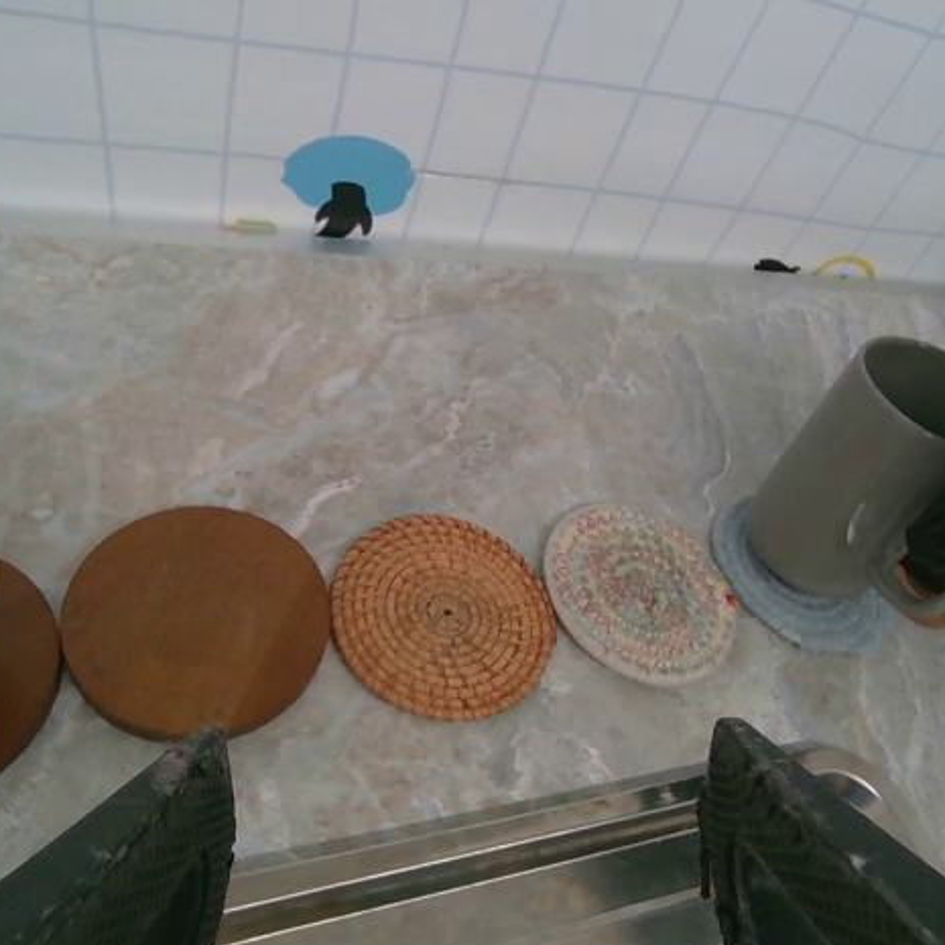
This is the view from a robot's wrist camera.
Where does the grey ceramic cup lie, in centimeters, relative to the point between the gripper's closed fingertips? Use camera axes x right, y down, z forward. [18.4, -1.3, 28.7]
